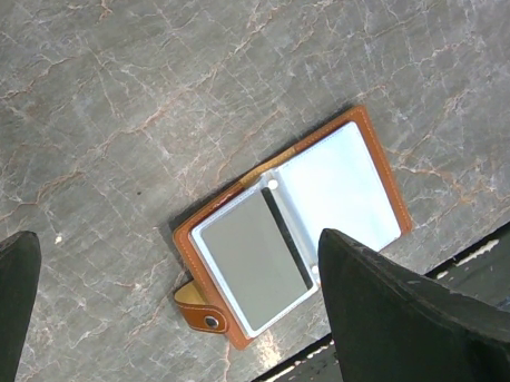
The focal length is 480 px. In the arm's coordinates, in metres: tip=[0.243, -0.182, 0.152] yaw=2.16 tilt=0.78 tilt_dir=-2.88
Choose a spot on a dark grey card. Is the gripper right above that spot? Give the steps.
Dark grey card: pixel (252, 260)
Spot straight below the gripper: (105, 175)
Error right in the image ≈ 0.092 m
Error up in the image ≈ -0.059 m
Image right, in the arm's axes = (cos(yaw), sin(yaw)) = (cos(2.16), sin(2.16)) = (-0.556, 0.831)
Image up, in the arm's axes = (-sin(yaw), cos(yaw)) = (-0.831, -0.556)
Move = error right * image right + error up * image up = 0.092 * (-0.556, 0.831) + (-0.059) * (-0.831, -0.556) = (-0.002, 0.109) m
Target = tip + move = (0.243, -0.182) + (-0.002, 0.109) = (0.241, -0.073) m
Length of the move = sqrt((-0.002)^2 + 0.109^2) = 0.109 m
Lined up (within 0.02 m)? 0.109 >= 0.02, so no
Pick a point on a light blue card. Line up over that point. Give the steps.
Light blue card: pixel (337, 191)
Spot straight below the gripper: (105, 175)
Error right in the image ≈ 0.154 m
Error up in the image ≈ -0.018 m
Image right, in the arm's axes = (cos(yaw), sin(yaw)) = (cos(2.16), sin(2.16)) = (-0.556, 0.831)
Image up, in the arm's axes = (-sin(yaw), cos(yaw)) = (-0.831, -0.556)
Move = error right * image right + error up * image up = 0.154 * (-0.556, 0.831) + (-0.018) * (-0.831, -0.556) = (-0.071, 0.138) m
Target = tip + move = (0.243, -0.182) + (-0.071, 0.138) = (0.172, -0.044) m
Length of the move = sqrt((-0.071)^2 + 0.138^2) = 0.155 m
Lined up already (within 0.02 m)? 0.155 >= 0.02, so no
